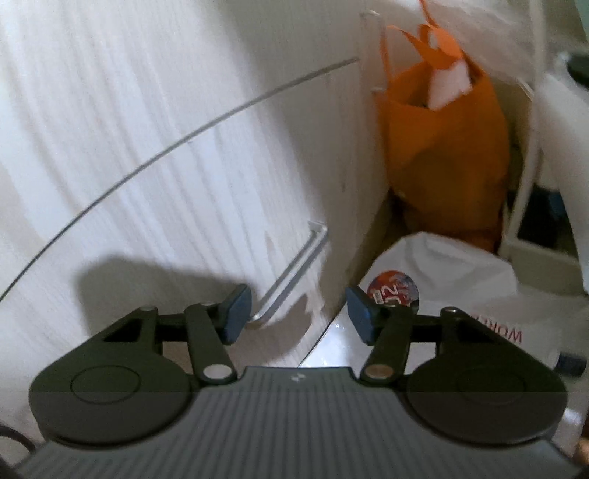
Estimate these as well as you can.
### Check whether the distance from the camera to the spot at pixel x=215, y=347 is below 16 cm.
yes

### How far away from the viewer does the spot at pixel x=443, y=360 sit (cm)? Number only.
6.1

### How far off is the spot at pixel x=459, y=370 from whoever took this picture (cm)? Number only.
5.5

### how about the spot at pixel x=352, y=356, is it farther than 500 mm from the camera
no

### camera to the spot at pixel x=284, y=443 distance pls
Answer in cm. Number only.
4.0

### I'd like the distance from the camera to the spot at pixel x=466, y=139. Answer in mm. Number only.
268

